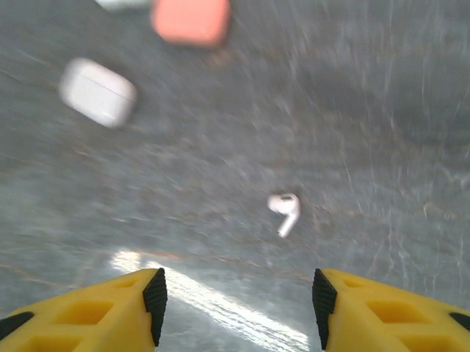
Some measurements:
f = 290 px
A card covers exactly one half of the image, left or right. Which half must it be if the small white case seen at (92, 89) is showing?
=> Right.
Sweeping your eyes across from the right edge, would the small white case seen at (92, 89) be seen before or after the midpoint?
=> After.
